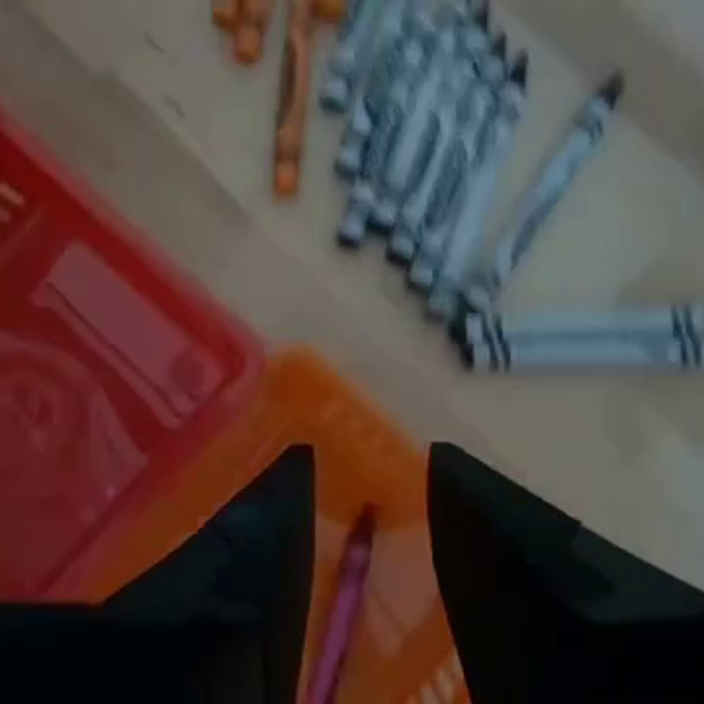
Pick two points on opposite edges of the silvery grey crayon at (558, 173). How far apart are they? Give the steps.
True size ≈ 9.0 cm
Opposite edges: (471, 305), (620, 80)
Apparent size = √((620 - 471)² + (305 - 80)²) = 270 px
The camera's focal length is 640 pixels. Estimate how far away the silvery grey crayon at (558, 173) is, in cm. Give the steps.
Depth = focal length × true size / apparent size = 640 × 9.0 / 270 = 21.3 cm
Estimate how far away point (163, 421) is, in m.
0.209
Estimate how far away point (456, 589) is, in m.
0.093
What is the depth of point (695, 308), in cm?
19.8
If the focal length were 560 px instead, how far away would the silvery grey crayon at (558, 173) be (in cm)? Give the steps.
Depth = focal length × true size / apparent size = 560 × 9.0 / 270 = 18.7 cm
